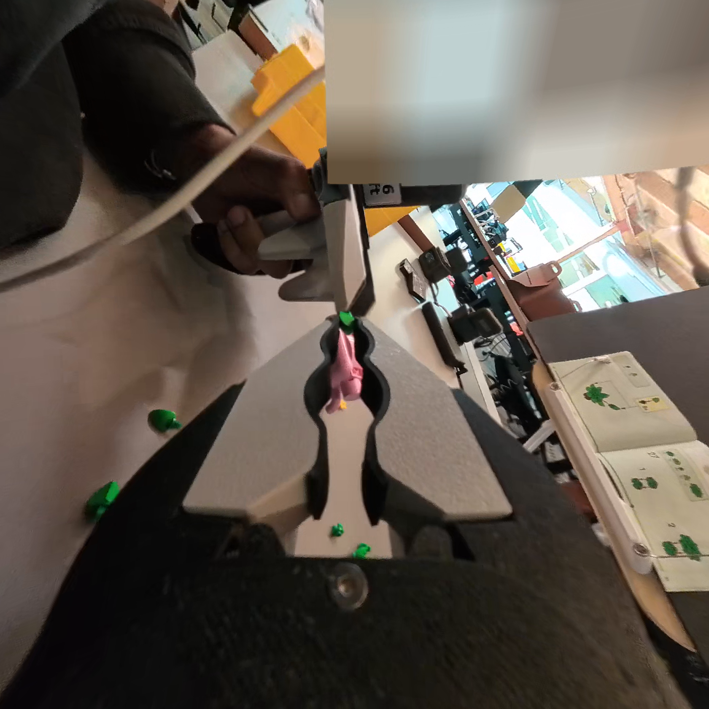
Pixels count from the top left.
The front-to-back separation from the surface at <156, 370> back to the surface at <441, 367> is 40 centimeters.
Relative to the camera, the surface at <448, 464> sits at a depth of 7 centimeters.
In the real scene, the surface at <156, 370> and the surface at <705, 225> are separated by 685 centimeters, point to point.
